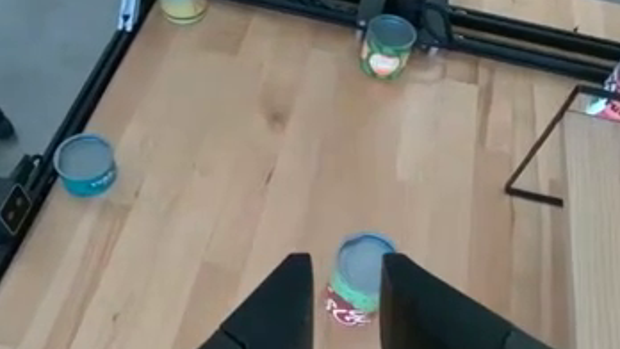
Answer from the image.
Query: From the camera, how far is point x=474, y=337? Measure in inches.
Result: 2.9 in.
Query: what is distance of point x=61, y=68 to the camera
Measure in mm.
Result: 1796 mm, roughly.
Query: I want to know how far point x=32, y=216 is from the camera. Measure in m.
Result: Approximately 0.609 m.
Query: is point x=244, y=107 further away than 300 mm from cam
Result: yes
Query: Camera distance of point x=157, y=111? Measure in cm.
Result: Maybe 71.6 cm.
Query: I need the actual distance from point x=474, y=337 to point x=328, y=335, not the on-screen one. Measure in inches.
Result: ~20.6 in
